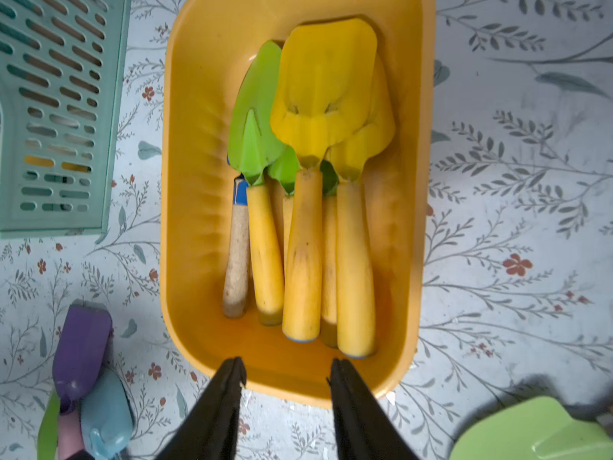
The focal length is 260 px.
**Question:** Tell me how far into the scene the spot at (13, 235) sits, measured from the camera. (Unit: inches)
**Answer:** Depth: 7.6 in.

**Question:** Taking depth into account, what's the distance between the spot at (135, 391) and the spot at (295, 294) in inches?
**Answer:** About 9.5 in, straight-line.

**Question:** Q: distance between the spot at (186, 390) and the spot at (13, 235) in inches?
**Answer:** Around 7.8 in.

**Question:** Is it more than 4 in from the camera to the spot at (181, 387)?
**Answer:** yes

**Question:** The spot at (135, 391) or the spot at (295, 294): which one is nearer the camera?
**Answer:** The spot at (295, 294), I think.

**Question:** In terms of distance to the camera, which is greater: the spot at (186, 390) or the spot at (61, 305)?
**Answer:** The spot at (61, 305), by depth.

